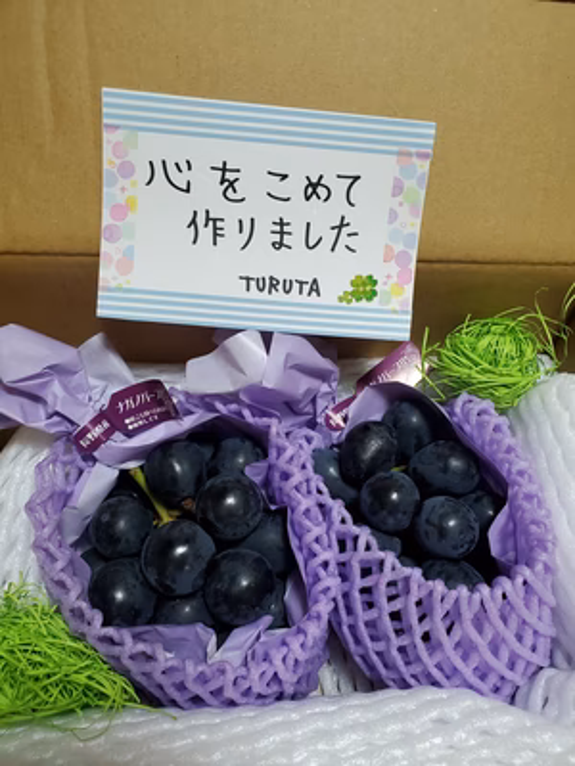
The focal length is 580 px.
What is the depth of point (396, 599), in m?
0.230
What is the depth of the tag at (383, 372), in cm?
27.2
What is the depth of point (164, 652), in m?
0.217
